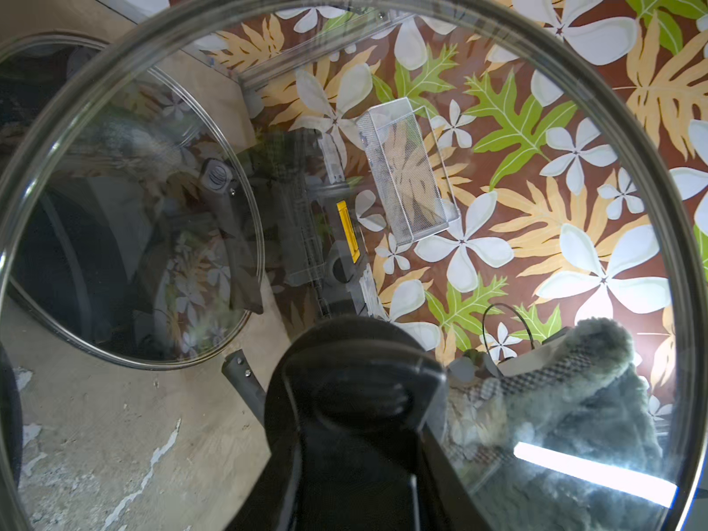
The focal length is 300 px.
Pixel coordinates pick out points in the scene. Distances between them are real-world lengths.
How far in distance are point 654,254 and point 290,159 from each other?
782mm

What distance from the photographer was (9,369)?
245mm

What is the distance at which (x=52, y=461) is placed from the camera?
25.8 centimetres

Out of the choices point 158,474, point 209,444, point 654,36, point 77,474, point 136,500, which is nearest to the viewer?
point 77,474

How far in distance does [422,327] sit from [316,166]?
469 millimetres

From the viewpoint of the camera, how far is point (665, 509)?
0.112m

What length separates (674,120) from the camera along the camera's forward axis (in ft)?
1.894

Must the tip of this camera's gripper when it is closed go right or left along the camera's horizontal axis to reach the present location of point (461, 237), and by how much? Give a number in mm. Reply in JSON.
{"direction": "right", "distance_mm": 257}

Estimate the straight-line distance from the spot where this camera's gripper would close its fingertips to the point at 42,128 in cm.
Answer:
15.6

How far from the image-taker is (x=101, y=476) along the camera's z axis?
287 mm

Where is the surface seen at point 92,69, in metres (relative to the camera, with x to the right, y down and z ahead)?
(-0.099, -0.070, 0.114)

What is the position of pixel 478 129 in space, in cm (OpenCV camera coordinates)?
(28.2, -28.8, 66.4)

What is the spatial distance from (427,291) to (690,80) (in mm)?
647

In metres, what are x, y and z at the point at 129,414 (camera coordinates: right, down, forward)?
(-0.236, 0.147, 0.322)

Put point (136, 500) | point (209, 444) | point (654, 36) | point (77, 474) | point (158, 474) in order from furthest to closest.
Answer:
point (654, 36) > point (209, 444) > point (158, 474) > point (136, 500) > point (77, 474)

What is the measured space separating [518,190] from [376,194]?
32.7cm

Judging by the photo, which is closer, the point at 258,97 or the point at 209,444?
the point at 209,444

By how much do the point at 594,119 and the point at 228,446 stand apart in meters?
0.519

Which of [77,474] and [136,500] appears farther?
[136,500]

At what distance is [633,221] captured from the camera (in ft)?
2.041

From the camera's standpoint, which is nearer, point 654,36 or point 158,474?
point 158,474

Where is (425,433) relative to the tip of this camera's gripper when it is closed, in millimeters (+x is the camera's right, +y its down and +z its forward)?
(17, -7, -16)

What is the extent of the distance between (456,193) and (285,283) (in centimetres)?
43.9

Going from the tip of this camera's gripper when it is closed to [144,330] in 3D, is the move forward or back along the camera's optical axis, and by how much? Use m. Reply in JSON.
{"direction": "forward", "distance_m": 0.194}

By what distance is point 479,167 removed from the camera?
2.221 ft

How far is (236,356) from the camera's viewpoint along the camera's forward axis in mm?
366

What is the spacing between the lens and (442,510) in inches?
2.49
